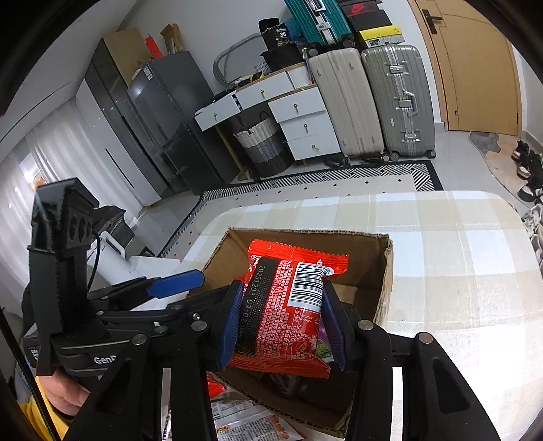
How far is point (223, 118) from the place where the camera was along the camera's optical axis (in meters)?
1.297

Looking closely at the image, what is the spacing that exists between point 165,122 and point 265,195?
1.137m

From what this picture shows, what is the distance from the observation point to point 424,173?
97.5 centimetres

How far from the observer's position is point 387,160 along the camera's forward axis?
1.168 m

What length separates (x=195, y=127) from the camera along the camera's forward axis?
1457 millimetres

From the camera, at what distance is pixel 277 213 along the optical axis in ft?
1.383

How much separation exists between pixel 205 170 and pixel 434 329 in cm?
190.9

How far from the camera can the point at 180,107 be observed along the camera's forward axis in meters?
1.307

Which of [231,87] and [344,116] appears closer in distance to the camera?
[344,116]

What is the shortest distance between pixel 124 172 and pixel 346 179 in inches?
110.02

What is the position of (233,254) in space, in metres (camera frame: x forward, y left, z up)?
(0.268, 0.061, -0.026)

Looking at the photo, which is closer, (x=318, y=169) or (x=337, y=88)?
(x=337, y=88)

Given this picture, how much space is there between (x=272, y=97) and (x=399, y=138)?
85.7 cm

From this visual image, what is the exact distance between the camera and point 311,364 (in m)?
0.086

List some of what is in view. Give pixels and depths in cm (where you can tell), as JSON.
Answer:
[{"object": "red packet", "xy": [291, 299], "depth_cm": 10.1}, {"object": "box", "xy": [383, 270]}]

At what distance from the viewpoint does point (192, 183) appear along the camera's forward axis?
192.4cm

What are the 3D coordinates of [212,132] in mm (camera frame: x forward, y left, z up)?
(1599, 594, 894)

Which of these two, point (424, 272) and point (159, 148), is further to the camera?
point (159, 148)
